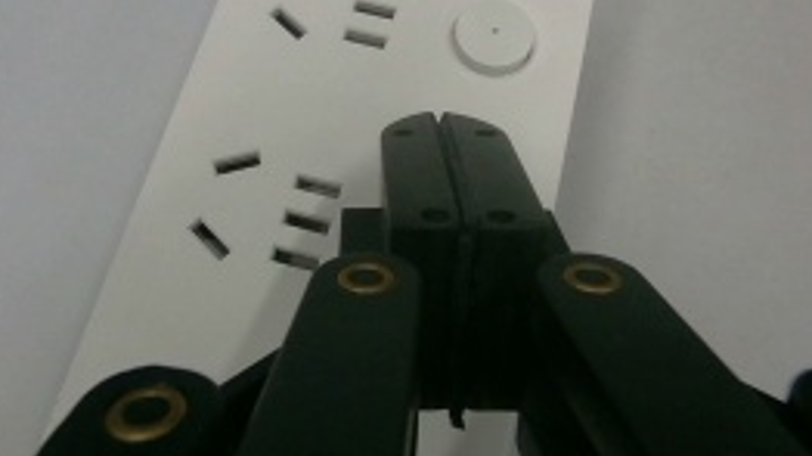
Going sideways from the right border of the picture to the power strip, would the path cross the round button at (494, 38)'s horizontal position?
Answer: yes
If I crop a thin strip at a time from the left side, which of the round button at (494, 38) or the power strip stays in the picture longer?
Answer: the round button
